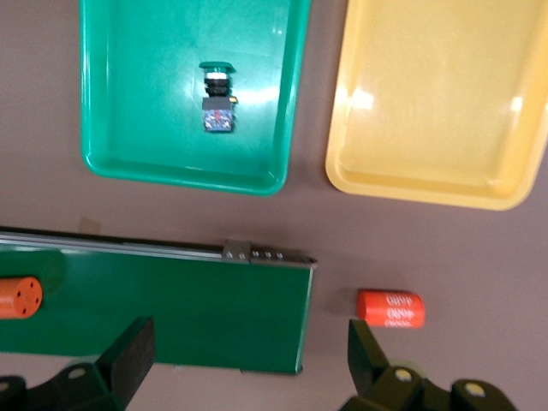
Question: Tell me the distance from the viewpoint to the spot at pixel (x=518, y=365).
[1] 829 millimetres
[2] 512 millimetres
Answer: [2] 512 millimetres

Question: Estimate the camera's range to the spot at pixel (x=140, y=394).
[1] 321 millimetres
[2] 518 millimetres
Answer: [2] 518 millimetres

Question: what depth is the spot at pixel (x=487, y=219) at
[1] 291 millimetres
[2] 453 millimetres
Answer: [2] 453 millimetres

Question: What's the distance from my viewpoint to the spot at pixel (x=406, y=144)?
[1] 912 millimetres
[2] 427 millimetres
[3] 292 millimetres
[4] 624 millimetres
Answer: [2] 427 millimetres

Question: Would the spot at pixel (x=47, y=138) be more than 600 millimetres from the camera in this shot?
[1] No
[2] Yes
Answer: [1] No

